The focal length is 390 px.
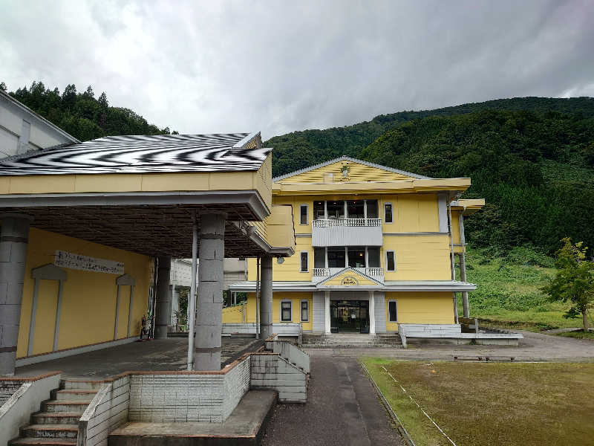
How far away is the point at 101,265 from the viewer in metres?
15.4

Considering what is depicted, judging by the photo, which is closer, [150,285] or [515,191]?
[150,285]

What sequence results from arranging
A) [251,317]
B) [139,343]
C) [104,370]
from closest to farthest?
[104,370] < [139,343] < [251,317]

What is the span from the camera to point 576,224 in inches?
2689

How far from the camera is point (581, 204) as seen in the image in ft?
233

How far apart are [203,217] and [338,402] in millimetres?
7158

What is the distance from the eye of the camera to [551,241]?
66.9 metres

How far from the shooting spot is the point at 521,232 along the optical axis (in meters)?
70.8

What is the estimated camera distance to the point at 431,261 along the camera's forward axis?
29.3 m

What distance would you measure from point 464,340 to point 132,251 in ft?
70.8

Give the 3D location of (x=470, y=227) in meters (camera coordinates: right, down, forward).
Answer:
(33.74, 0.79, 75.25)

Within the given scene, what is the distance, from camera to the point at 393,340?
26.1m

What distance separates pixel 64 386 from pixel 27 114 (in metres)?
8.92

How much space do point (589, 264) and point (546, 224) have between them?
151ft

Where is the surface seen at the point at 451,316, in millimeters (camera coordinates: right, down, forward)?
(11163, 6751, 28016)

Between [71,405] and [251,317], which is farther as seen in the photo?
[251,317]

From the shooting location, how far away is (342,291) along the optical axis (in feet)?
92.8

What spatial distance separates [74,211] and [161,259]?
10537 millimetres

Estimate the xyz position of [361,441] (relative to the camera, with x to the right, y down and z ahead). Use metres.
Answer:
(1.45, 4.87, 8.65)

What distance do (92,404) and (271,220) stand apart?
987 cm

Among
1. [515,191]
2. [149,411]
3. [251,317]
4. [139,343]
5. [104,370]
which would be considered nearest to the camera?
[149,411]

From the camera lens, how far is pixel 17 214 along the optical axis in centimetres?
934

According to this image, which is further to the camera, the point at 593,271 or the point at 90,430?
the point at 593,271
